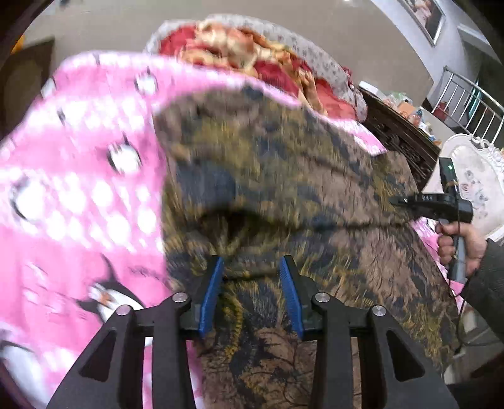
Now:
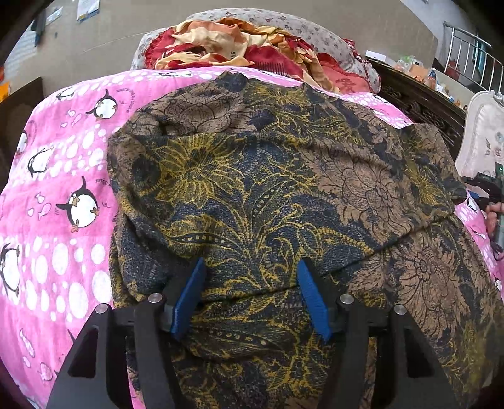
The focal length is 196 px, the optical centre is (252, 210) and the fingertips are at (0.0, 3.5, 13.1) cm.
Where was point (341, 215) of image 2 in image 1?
[321, 199]
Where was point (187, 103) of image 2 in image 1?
[219, 101]
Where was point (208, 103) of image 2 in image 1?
[234, 105]
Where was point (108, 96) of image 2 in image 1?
[150, 75]
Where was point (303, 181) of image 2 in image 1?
[297, 174]
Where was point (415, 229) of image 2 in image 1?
[373, 223]
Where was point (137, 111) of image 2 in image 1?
[180, 97]
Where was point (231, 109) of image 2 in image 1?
[249, 113]
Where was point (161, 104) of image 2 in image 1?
[200, 96]
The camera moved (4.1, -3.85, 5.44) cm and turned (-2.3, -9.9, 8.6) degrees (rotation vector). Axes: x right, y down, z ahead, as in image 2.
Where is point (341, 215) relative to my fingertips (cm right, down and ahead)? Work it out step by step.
Match in image 1: (321, 199)
Lens distortion: small
Without the rotation = (321, 199) rotated by (2.3, 9.9, -8.6) degrees = (359, 176)
Shift in y = 176 - 215 = -39 px
Pixels from centre = 176 - 210 = -34 px
Depth = (focal length * move down - pixels from centre * move ahead) / shift = (196 * (-3.85) - (-34) * 5.44) / (-39) = (-754.6 - (-184.96)) / (-39) = -569.64 / (-39) = 14.6 cm
Right of the camera: about 7.2 cm
Down from the camera: about 0.4 cm
From the fingertips = (right, down, depth) - fingertips = (7.2, 0.4, 14.6) - (0.0, 3.5, 13.1) = (7.2, -3.1, 1.5) cm
Between the fingers? no
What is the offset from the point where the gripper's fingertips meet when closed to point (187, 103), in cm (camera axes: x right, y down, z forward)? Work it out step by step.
Match in image 1: (219, 101)
Lens distortion: noticeable, but triangulation still works here
Without the rotation = (219, 101) rotated by (2.3, 9.9, -8.6) degrees = (236, 97)
Shift in x = 236 - 187 = 49 px
Pixels from centre = 236 - 252 = -16 px
Depth = (focal length * move right - pixels from centre * move ahead) / shift = (196 * 4.1 - (-16) * 5.44) / 49 = (803.6 - (-87.04)) / 49 = 890.64 / 49 = 18.2 cm
Right of the camera: about -7.1 cm
Down from the camera: about -11.8 cm
From the fingertips = (right, down, depth) - fingertips = (-7.1, -11.8, 18.2) - (0.0, 3.5, 13.1) = (-7.1, -15.3, 5.1) cm
Between the fingers? no
